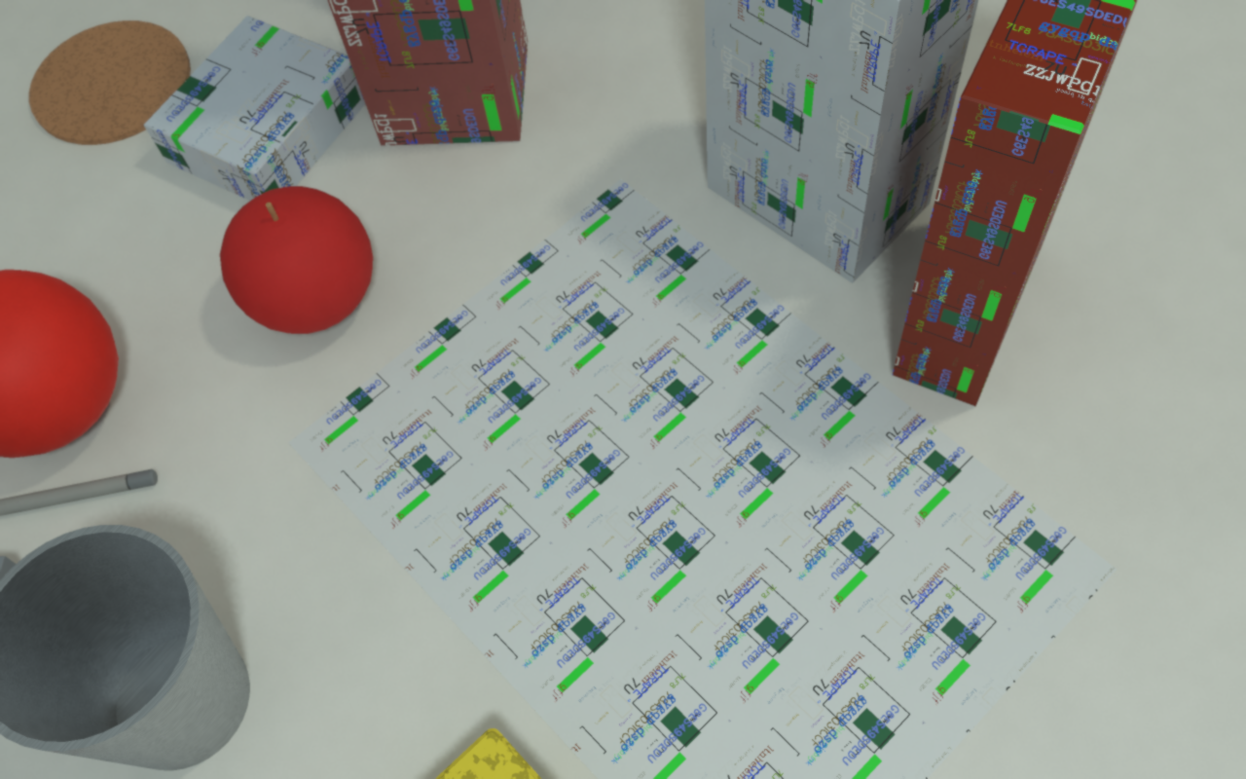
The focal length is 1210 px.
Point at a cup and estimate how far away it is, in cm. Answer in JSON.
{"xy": [116, 653], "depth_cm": 49.2}
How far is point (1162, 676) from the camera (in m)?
0.475
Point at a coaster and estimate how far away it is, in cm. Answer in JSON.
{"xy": [107, 82], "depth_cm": 67.0}
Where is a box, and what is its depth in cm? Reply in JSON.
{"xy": [257, 110], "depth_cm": 61.5}
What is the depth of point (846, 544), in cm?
51.1
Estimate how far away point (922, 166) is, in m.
0.550
